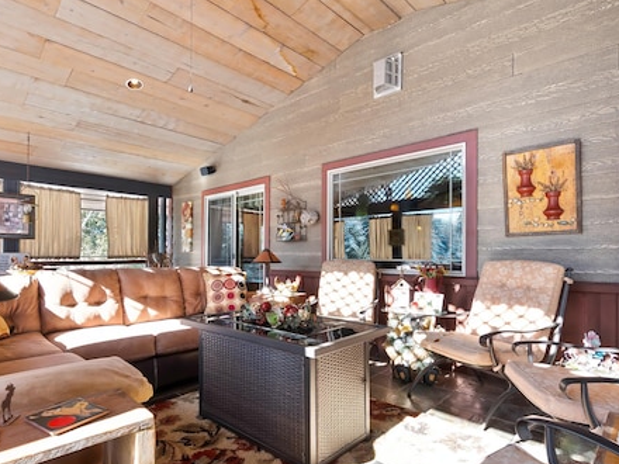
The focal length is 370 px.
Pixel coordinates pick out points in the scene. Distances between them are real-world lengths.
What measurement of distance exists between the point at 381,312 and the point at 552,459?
2.70 m

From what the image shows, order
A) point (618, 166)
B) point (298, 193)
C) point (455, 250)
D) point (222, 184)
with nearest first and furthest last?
point (618, 166), point (455, 250), point (298, 193), point (222, 184)

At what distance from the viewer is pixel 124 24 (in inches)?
134

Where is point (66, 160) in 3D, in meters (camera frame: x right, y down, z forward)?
(-3.82, -1.12, 5.40)

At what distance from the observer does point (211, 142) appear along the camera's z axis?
229 inches

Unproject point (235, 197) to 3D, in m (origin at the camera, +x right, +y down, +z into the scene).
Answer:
(-1.23, -0.56, 5.92)

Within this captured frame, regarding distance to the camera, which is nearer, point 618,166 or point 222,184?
point 618,166

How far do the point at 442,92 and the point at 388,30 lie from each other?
3.38 ft

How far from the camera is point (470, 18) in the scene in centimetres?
374

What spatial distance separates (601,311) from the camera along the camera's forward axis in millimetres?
3056

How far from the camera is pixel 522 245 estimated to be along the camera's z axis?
340cm

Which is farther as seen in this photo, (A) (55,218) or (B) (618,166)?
(A) (55,218)

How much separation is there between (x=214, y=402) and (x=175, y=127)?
4.06 m

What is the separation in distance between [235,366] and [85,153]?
4.71 m

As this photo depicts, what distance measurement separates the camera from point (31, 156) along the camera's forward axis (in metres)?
5.08

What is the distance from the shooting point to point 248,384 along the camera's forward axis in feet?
7.12

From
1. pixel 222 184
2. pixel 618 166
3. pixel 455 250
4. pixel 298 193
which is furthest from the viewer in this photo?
pixel 222 184

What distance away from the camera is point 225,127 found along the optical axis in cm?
551

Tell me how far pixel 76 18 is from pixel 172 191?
13.5ft

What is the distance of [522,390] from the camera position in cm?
222

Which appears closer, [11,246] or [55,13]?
[55,13]

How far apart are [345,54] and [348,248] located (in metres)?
2.35

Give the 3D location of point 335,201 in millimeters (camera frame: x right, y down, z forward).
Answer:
(286, -368, 4664)
